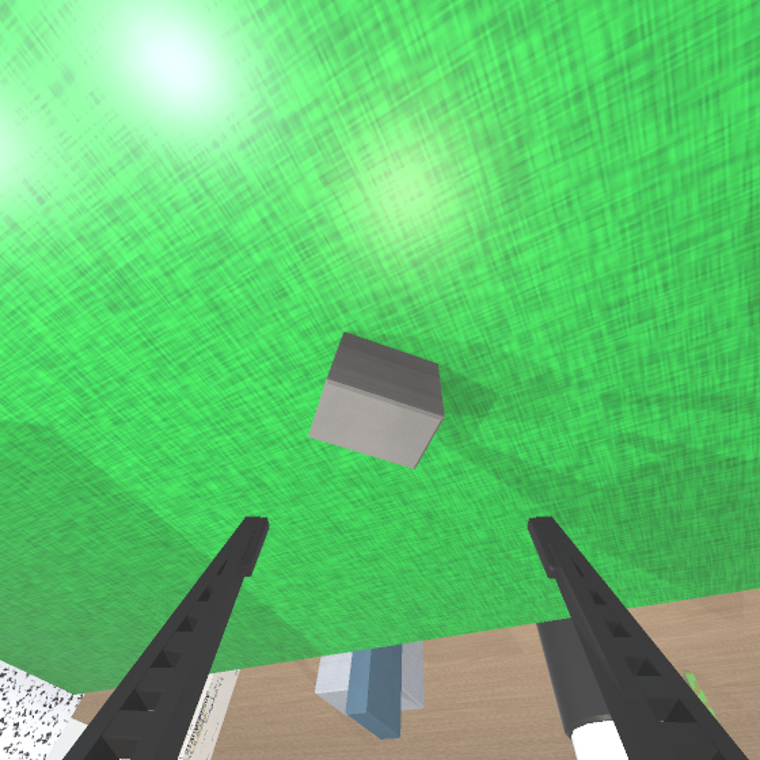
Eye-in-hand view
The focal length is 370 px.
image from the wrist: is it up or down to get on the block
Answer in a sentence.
Go up to aim at the block.
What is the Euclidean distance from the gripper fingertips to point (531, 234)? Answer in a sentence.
Distance is 117 mm.
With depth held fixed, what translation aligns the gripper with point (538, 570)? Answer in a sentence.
It needs 103 mm right and 151 mm down.
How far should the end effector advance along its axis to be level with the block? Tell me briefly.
Approx. 43 mm.
